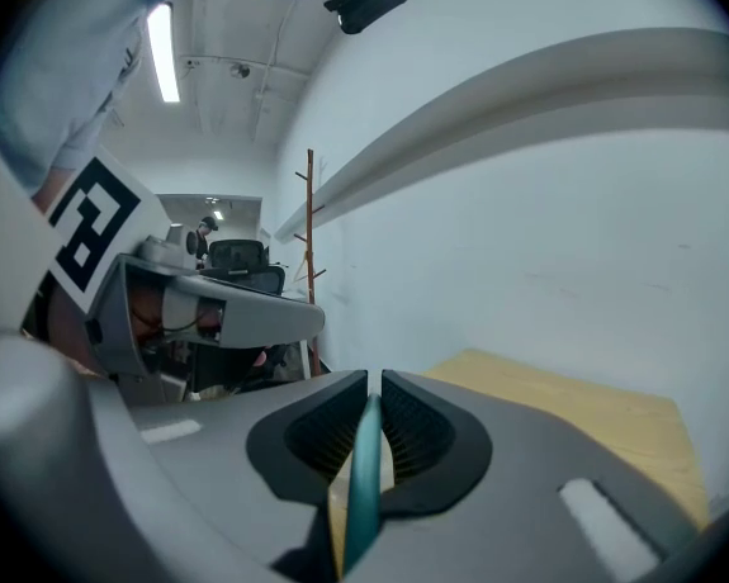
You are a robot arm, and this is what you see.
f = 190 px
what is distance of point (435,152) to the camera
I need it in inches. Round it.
22 in

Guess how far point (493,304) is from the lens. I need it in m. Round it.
0.48 m

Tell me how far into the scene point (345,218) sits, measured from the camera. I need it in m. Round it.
1.12 m

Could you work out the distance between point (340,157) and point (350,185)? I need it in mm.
219 mm

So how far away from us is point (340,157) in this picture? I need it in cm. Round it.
82 cm

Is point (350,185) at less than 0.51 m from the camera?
no

